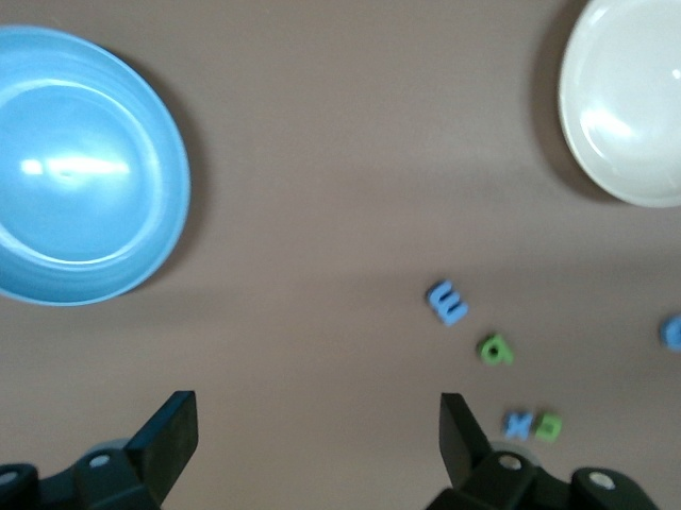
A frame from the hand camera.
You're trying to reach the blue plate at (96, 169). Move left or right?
Left
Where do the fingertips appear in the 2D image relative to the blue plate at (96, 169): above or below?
Below
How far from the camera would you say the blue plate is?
32.1 centimetres
